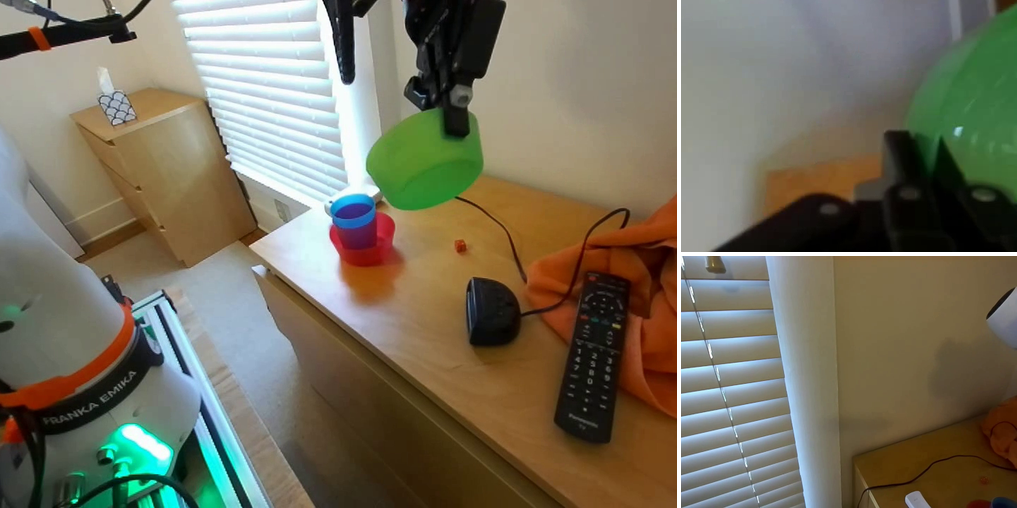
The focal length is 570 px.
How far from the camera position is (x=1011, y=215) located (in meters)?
0.122

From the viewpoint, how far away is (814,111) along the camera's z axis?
2.585 ft

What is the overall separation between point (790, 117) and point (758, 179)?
0.098m

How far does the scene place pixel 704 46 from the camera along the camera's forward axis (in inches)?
26.43

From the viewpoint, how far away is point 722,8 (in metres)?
0.693

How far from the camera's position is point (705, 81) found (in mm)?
668

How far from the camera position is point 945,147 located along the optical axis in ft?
0.515

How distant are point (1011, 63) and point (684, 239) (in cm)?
51.0

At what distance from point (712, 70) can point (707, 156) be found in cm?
10.5

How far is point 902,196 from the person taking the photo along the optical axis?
0.128 m

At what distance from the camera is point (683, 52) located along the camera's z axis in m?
0.649

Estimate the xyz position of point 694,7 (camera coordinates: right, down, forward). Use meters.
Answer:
(-0.186, -0.143, 0.665)

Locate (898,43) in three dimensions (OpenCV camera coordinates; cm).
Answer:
(7.9, -13.5, 92.9)

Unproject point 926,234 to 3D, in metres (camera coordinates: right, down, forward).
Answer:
(0.014, 0.020, 0.106)

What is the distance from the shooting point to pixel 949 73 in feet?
0.554

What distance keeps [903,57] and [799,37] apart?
22.4 cm
